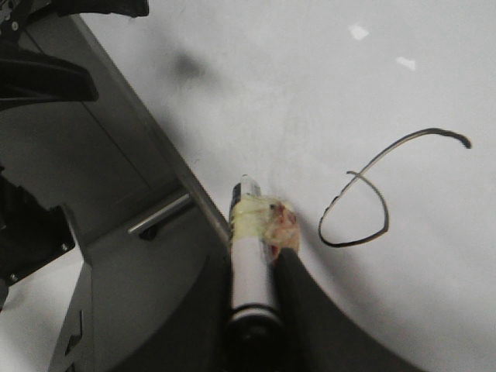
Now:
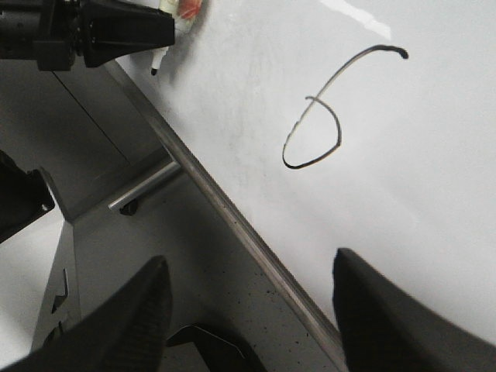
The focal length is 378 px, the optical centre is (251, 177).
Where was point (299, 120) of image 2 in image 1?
[339, 195]
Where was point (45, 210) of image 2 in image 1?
[65, 249]
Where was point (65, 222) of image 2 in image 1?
[84, 262]
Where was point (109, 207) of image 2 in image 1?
[129, 232]
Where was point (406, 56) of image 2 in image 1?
[468, 146]
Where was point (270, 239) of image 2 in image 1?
hidden
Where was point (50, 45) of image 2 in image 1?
moved
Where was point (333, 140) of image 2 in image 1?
[379, 223]
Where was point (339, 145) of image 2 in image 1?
[385, 230]
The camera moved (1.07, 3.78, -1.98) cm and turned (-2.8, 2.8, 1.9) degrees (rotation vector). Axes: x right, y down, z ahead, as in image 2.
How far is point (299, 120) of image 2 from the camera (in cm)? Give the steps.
Match in image 1: (339, 195)
Lens distortion: small
With the camera's turn undone = (339, 195) rotated by (2.8, -2.8, -1.9) degrees = (320, 174)
Disparity in y = 174 - 120 = 54 px
Pixels from centre = 174 - 177 = -3 px
Depth = (focal length × move down - pixels from centre × move ahead) / disparity = (378 × 3.78 - (-3) × (-1.98)) / 54 = (1428.84 - 5.94) / 54 = 1422.9 / 54 = 26.4 cm
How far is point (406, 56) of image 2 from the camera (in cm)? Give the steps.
Match in image 1: (468, 146)
Lens distortion: small
With the camera's turn undone = (468, 146) rotated by (2.8, -2.8, -1.9) degrees = (444, 122)
Disparity in y = 122 - 56 = 66 px
Pixels from centre = 122 - 177 = -55 px
Depth = (focal length × move down - pixels from centre × move ahead) / disparity = (378 × 3.78 - (-55) × (-1.98)) / 66 = (1428.84 - 108.9) / 66 = 1319.94 / 66 = 20.0 cm
